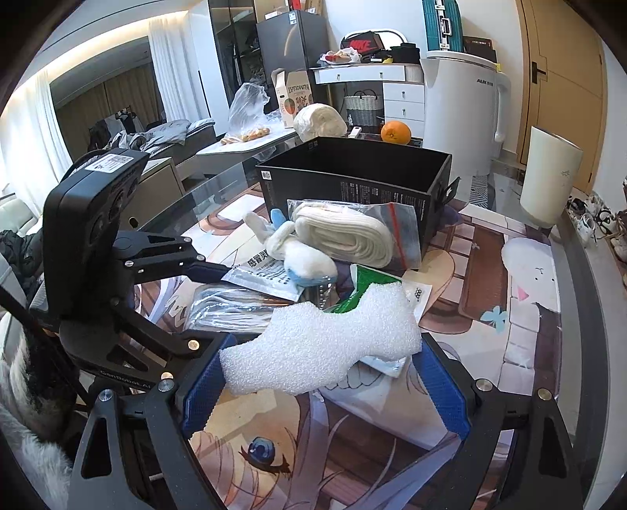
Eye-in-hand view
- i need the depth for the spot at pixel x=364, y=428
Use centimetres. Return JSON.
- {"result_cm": 11.7}
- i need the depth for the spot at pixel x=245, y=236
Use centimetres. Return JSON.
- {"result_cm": 26.5}
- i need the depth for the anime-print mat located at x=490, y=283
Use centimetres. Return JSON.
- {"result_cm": 17.9}
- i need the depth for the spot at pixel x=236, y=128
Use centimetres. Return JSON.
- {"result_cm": 103.7}
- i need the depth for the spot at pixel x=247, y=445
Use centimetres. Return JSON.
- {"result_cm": 11.3}
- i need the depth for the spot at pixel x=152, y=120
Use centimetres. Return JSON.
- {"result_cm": 302.9}
